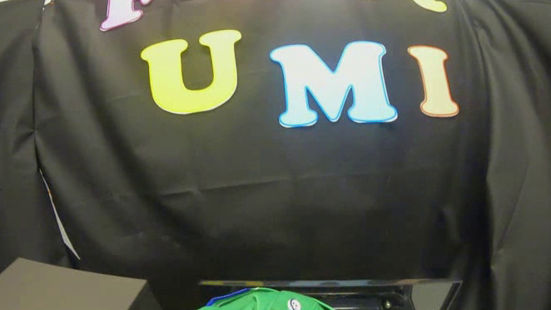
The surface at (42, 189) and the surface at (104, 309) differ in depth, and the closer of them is the surface at (104, 309).
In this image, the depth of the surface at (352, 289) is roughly 28.4 centimeters.
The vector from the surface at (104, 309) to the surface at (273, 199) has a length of 64.7 centimeters.
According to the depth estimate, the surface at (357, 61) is 77.6 centimeters from the camera.
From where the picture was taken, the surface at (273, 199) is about 85.3 centimeters away.
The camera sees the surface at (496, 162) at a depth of 68.1 centimeters.
